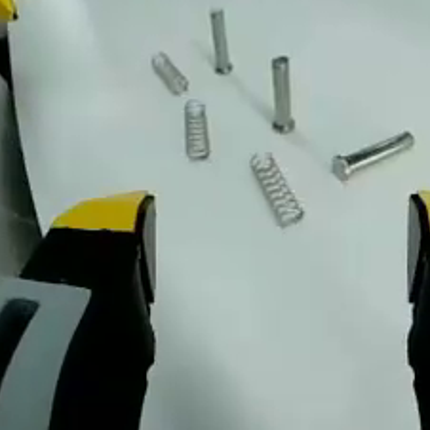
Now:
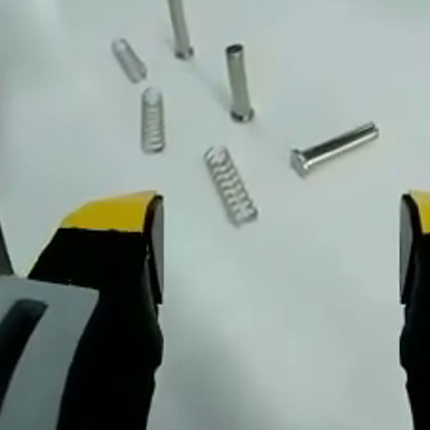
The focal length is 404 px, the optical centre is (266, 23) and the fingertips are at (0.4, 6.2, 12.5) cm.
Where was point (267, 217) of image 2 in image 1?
[310, 220]
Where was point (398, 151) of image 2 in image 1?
out of view
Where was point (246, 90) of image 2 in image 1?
[288, 101]
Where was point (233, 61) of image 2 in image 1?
[278, 73]
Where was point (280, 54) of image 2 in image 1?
[315, 68]
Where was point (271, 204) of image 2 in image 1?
[314, 207]
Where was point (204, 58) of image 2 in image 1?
[242, 73]
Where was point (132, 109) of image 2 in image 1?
[175, 119]
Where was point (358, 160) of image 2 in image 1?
[396, 166]
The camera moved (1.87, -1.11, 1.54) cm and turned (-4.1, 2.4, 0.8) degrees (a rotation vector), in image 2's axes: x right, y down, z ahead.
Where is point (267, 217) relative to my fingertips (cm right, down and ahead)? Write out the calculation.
In image 1: (310, 220)
Lens distortion: large, but it mostly cancels out here
Without the rotation = (310, 220) rotated by (4.1, -2.4, -0.8) degrees = (294, 184)
Parallax in y = 184 - 217 = -33 px
Pixels from centre = 184 - 23 = 161 px
Depth = (focal length * move down - pixels from centre * move ahead) / parallax = (404 * (-1.11) - 161 * 1.54) / (-33) = (-448.44 - 247.94) / (-33) = -696.38 / (-33) = 21.1 cm
Right of the camera: about 0.0 cm
Down from the camera: about 11.1 cm
From the fingertips = (right, down, depth) - fingertips = (0.0, 11.1, 21.1) - (0.4, 6.2, 12.5) = (-0.4, 4.9, 8.6) cm
If I closed now, would that point be between the fingertips? no
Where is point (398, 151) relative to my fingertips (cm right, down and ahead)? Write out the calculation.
In image 1: out of view, so can't triangulate
Depth: about 24.2 cm
Right of the camera: about 8.5 cm
Down from the camera: about 8.3 cm
From the fingertips = (right, down, depth) - fingertips = (8.5, 8.3, 24.2) - (0.4, 6.2, 12.5) = (8.1, 2.1, 11.7) cm
If I closed now, would that point be between the fingertips? no
